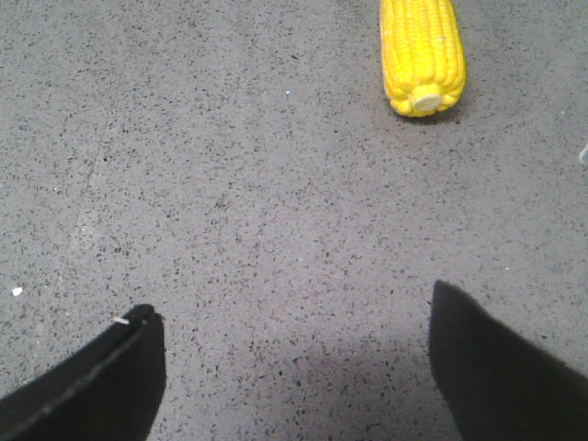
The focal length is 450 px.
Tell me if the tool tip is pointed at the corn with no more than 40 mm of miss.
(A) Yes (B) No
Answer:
(B) No
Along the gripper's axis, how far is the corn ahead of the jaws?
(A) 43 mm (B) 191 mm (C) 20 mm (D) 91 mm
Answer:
(B) 191 mm
